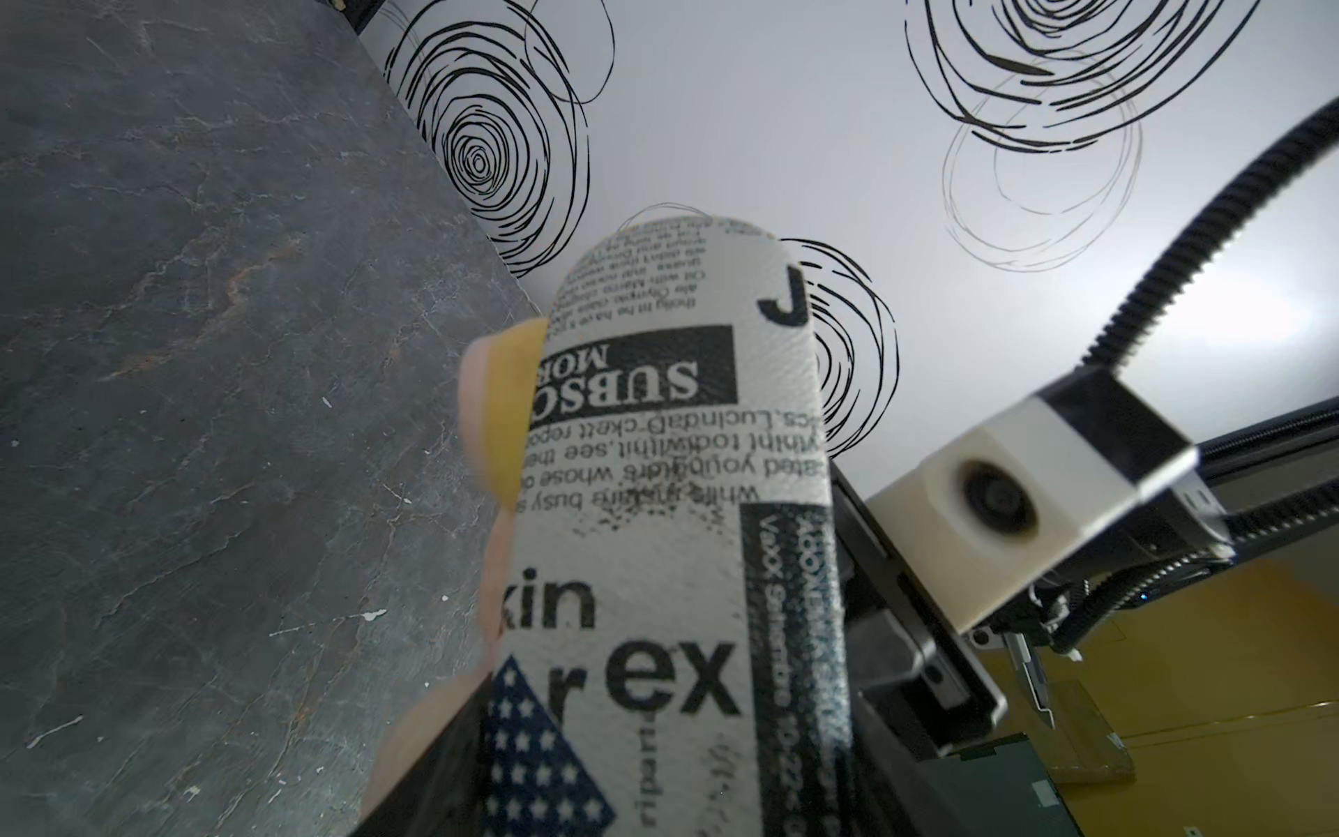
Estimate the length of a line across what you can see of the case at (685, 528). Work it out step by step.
Actual size ≈ 5.7 cm
Edge pixels: (516, 522), (834, 534)
Size in pixels = √((834 − 516)² + (534 − 522)²) = 318 px
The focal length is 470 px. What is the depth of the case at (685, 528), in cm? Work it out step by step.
Distance = focal length × actual size ÷ size in pixels = 470 × 5.7 ÷ 318 = 8.4 cm
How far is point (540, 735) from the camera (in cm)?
7.3
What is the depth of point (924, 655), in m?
0.146
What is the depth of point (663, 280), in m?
0.096
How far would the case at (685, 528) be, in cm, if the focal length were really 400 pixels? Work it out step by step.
Distance = focal length × actual size ÷ size in pixels = 400 × 5.7 ÷ 318 = 7.2 cm
